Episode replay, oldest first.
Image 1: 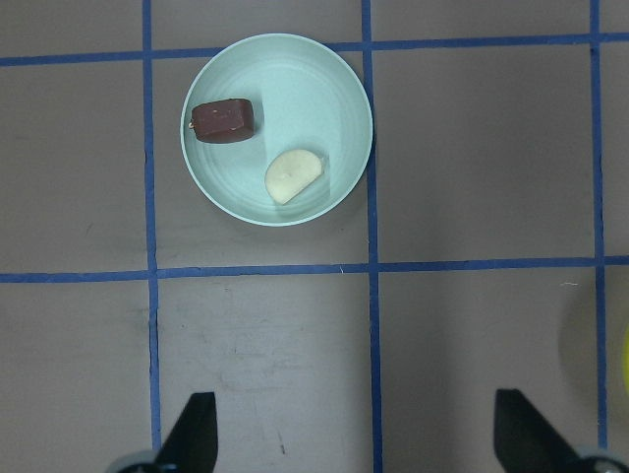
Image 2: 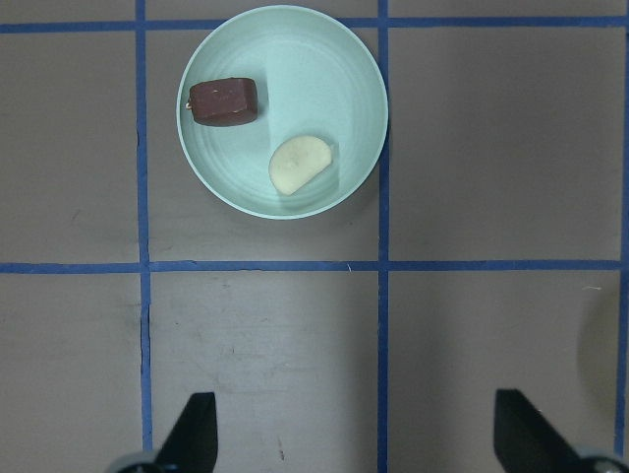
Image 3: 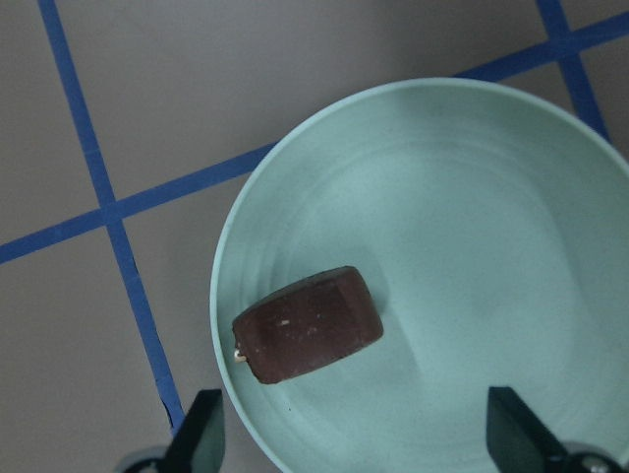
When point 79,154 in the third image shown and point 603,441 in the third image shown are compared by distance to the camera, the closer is point 603,441 in the third image shown.
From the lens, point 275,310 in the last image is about 19 cm away.
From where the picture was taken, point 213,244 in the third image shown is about 24 cm away.
